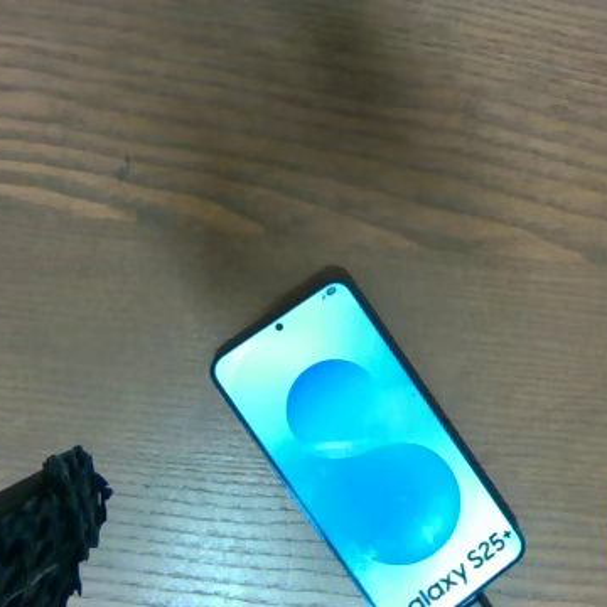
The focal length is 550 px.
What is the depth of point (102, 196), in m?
0.25
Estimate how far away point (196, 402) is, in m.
0.25
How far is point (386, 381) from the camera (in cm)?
24.9
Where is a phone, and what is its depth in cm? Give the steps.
Position in the image: (324, 390)
Opposite edges: (299, 503), (438, 407)
Size in pixels = √((438 - 299)² + (503 - 407)²) = 169 px
Physical size ≈ 7.5 cm
Distance = focal length · physical size / size in pixels = 550 · 7.5 / 169 = 24.4 cm
